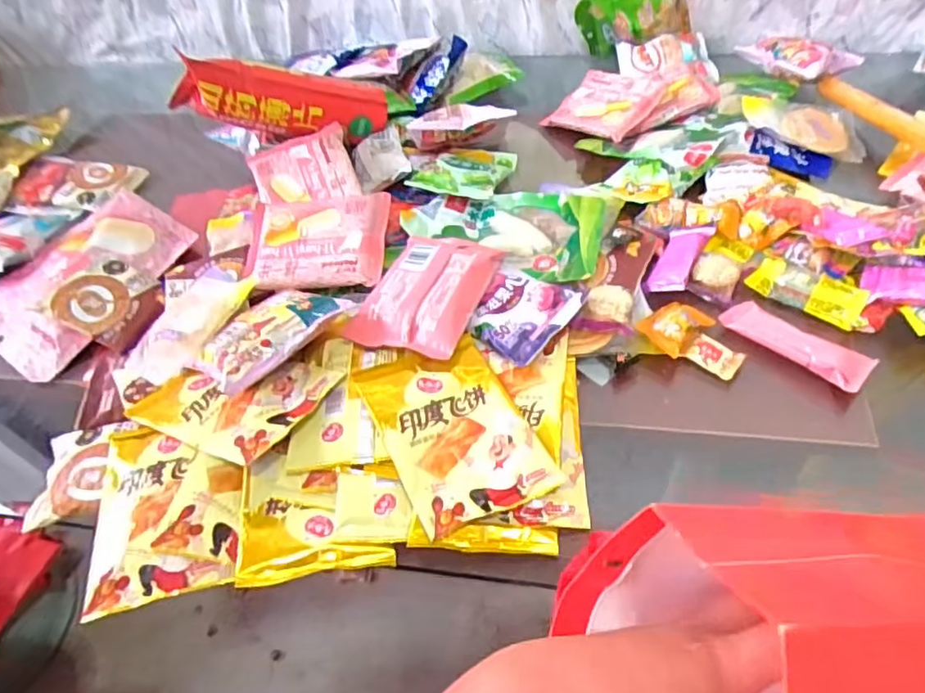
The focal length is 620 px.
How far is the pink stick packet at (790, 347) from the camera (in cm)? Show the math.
Opposite edges: (723, 312), (867, 379)
Actual span ≈ 13.3 cm
Span in pixels = √((867 − 723)² + (379 − 312)²) = 159 px
Distance = focal length × actual span / span in pixels = 620 × 13.3 / 159 = 51.9 cm
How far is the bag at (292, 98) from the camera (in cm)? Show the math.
Opposite edges: (176, 84), (388, 121)
Actual span ≈ 23.3 cm
Span in pixels = √((388 − 176)² + (121 − 84)²) = 215 px
Distance = focal length × actual span / span in pixels = 620 × 23.3 / 215 = 67.2 cm
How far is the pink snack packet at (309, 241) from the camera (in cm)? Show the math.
Opposite edges: (250, 245), (385, 239)
Actual span ≈ 12.9 cm
Span in pixels = √((385 − 250)² + (245 − 239)²) = 135 px
Distance = focal length × actual span / span in pixels = 620 × 12.9 / 135 = 59.2 cm
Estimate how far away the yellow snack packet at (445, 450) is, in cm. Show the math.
Opposite edges: (403, 352), (485, 517)
Actual span ≈ 13.9 cm
Span in pixels = √((485 − 403)² + (517 − 352)²) = 184 px
Distance = focal length × actual span / span in pixels = 620 × 13.9 / 184 = 46.8 cm
